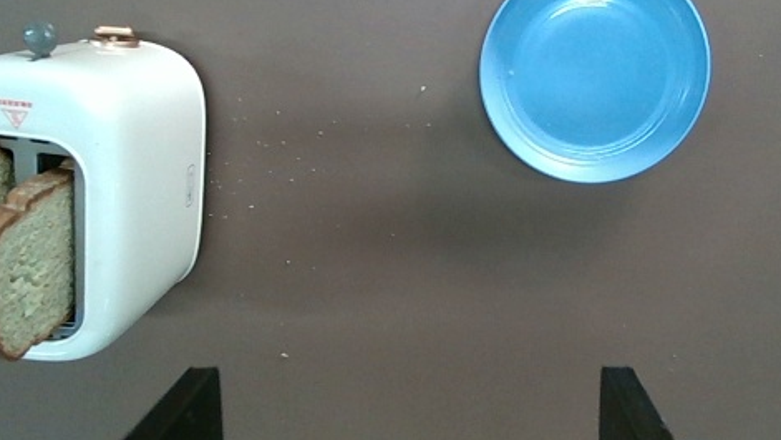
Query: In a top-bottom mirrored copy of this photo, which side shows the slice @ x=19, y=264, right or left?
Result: Left
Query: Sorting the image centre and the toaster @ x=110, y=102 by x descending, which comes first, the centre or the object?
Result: The centre
